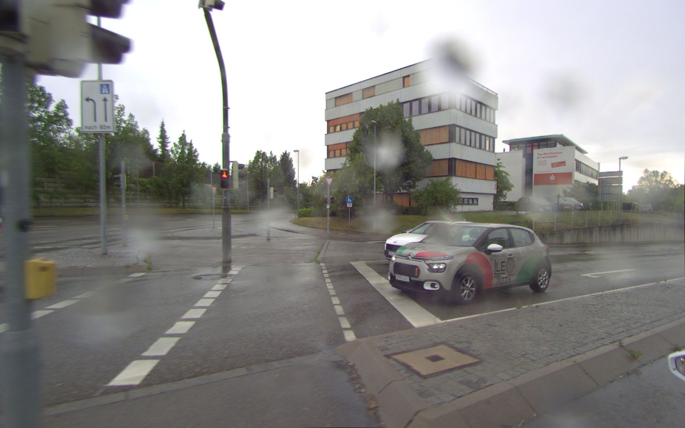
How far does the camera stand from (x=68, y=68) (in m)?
1.87

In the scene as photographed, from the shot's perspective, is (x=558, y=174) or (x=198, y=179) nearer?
(x=558, y=174)

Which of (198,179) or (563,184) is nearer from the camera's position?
(563,184)

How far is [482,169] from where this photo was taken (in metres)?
39.8

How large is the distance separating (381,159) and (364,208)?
14.1 feet

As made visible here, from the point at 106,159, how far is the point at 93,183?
6155mm

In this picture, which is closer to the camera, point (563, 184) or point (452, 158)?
point (452, 158)

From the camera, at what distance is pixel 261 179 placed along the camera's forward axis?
78572 millimetres

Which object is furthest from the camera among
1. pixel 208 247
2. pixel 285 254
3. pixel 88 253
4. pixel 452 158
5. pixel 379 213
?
pixel 452 158

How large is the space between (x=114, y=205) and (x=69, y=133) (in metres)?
11.7

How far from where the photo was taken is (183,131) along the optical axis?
53.7 meters

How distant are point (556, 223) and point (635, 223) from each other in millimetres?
16003

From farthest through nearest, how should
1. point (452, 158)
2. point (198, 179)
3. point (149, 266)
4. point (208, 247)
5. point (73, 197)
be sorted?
point (198, 179) → point (73, 197) → point (452, 158) → point (208, 247) → point (149, 266)

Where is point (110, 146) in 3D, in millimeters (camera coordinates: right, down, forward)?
(-27258, -7817, 40742)

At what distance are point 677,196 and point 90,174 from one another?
8358cm

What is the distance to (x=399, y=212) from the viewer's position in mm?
30166

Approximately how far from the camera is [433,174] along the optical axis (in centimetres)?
3583

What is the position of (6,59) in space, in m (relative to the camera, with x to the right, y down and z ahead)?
(-1.66, -0.74, 1.73)

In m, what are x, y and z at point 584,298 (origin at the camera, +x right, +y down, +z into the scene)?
(4.18, 1.37, 6.12)

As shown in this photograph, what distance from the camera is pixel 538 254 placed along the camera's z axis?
7767mm

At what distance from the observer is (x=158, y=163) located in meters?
55.7

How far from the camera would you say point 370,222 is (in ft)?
92.2

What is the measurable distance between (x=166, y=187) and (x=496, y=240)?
58142mm
